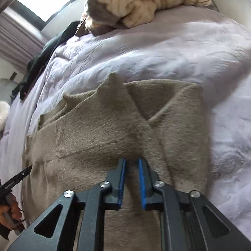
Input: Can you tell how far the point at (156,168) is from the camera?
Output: 9.3 centimetres
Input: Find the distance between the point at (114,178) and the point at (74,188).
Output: 8.0 centimetres
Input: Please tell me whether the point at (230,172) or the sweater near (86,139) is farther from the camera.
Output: the sweater near (86,139)
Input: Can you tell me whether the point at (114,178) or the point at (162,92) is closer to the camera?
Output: the point at (114,178)
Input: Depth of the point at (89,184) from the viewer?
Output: 11.9 centimetres
